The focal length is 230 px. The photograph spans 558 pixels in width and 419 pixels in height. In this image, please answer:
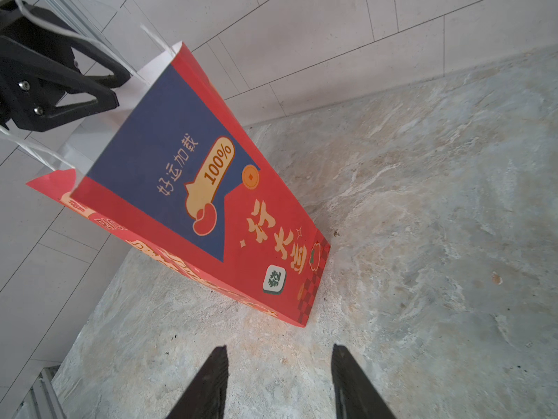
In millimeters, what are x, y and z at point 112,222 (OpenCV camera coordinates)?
(-95, 7, 134)

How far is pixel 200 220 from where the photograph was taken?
17.1cm

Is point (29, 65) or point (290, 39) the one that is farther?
point (290, 39)

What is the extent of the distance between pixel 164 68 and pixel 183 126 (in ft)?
0.11

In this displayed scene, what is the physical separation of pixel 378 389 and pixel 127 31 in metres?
0.84

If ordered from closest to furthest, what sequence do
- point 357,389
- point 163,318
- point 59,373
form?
point 357,389 → point 163,318 → point 59,373

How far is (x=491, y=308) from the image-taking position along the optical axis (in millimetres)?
214

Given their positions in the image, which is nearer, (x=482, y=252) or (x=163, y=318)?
(x=482, y=252)

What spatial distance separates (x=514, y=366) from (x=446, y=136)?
262 millimetres

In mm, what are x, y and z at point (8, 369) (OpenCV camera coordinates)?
(-644, 354, 539)

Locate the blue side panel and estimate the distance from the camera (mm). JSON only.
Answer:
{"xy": [158, 163], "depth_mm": 149}

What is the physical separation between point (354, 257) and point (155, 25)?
650 mm

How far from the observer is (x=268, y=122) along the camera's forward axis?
621 mm

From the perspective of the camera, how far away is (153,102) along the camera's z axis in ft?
0.48

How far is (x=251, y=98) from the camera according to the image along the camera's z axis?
0.61 m

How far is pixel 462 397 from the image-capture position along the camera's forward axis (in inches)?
7.64

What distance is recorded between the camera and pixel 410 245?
0.28 m

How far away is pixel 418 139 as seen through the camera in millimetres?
354
